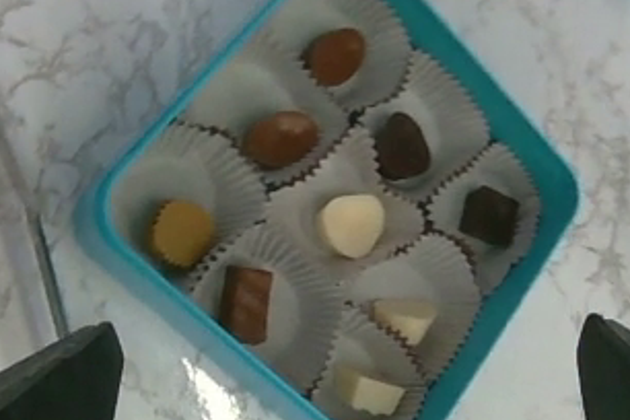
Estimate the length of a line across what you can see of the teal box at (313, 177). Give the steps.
Real span ~ 18.7 cm
Opposite edges: (203, 72), (490, 346)
Span in the image = sqrt((490 - 203)**2 + (346 - 72)**2) = 397 px
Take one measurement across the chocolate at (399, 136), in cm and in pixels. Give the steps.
Real span ~ 3.3 cm
Opposite edges: (396, 114), (407, 177)
Span in the image = sqrt((407 - 396)**2 + (177 - 114)**2) = 64 px
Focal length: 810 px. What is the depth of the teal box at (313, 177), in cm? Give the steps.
Depth = focal length * real span / span in the image = 810 * 18.7 / 397 = 38.2 cm
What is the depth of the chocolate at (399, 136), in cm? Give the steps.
Depth = focal length * real span / span in the image = 810 * 3.3 / 64 = 41.8 cm
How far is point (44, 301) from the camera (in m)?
0.347
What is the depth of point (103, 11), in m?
0.367
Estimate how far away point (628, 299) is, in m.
0.507
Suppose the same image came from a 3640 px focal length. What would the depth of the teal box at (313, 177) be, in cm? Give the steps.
Depth = focal length * real span / span in the image = 3640 * 18.7 / 397 = 171.5 cm
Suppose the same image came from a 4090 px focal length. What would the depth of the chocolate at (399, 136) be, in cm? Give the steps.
Depth = focal length * real span / span in the image = 4090 * 3.3 / 64 = 210.9 cm
